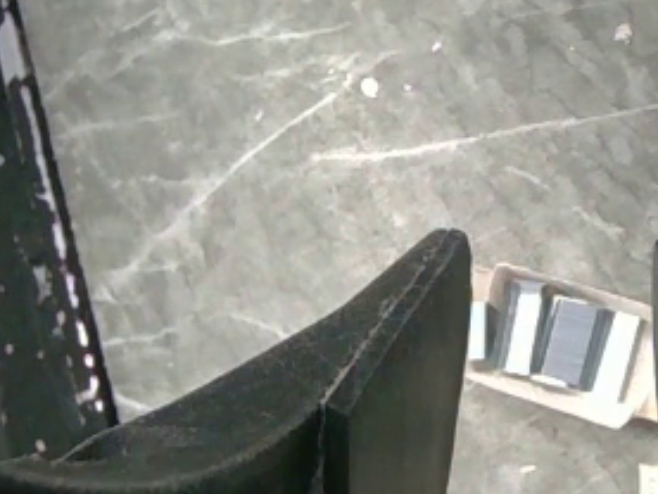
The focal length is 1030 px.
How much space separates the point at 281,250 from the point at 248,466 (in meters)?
0.311

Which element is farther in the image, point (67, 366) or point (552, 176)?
point (67, 366)

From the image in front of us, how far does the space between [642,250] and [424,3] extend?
124 millimetres

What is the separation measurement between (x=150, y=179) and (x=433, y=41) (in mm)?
124

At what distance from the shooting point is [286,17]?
15.78 inches

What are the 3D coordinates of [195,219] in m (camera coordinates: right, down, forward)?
(-0.046, -0.011, 0.405)

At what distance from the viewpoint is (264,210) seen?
0.390 m

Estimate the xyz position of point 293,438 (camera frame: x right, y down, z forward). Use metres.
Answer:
(-0.002, 0.014, 0.082)

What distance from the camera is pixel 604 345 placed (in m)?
0.308

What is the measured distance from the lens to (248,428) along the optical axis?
86 millimetres

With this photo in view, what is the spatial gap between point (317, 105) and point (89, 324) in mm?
119

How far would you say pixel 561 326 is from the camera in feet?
1.019

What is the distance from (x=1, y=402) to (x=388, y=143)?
17.9 centimetres

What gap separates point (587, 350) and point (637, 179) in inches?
2.20

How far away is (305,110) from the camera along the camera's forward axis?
1.274 ft

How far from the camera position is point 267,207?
389 mm

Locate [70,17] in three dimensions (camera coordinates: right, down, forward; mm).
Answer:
(-104, -96, 460)

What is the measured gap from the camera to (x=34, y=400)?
42.7 centimetres

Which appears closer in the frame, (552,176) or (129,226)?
(552,176)

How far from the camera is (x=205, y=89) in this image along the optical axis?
0.415m
